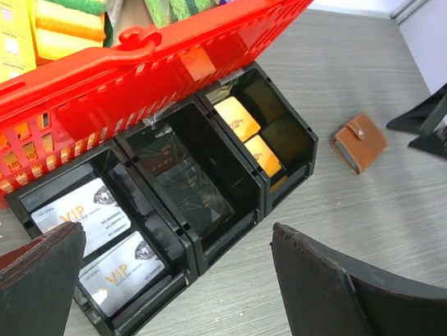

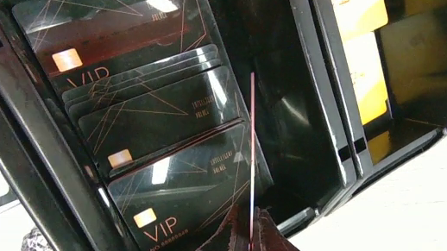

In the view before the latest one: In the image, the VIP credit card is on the left.
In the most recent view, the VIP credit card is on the left.
